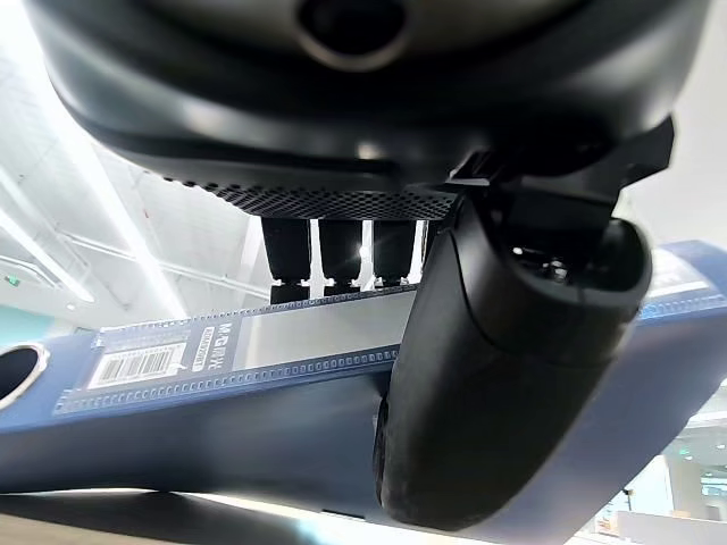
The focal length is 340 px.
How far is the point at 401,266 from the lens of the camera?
5.47 inches

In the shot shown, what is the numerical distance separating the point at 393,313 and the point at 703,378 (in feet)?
0.347

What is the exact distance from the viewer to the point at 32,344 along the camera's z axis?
0.419 feet

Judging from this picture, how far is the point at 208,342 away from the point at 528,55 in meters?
0.112

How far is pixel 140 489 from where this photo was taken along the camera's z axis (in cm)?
12.8

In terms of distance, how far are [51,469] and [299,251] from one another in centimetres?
11.1

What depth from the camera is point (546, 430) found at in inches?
2.71

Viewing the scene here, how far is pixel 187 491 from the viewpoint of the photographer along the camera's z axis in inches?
5.04

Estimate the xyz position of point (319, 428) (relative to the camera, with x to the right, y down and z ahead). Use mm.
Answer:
(-19, 44, 107)

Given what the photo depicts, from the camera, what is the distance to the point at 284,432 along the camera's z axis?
0.351 feet

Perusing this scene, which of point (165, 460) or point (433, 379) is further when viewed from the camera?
point (165, 460)

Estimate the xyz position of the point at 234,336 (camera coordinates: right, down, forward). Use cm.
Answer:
(-4.7, 1.7, 11.2)

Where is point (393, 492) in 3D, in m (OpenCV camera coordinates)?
(0.003, 0.055, 0.092)

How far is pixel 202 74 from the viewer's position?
0.159 ft

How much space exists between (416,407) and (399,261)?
0.070 meters

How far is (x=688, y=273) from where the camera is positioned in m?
0.103

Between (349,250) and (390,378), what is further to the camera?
(349,250)

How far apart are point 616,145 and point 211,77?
0.203 ft

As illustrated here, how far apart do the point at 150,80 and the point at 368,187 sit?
38mm

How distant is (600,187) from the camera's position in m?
0.055

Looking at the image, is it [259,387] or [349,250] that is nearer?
[259,387]

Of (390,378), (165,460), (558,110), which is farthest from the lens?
(165,460)

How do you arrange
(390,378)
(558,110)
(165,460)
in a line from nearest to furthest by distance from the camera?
(558,110)
(390,378)
(165,460)
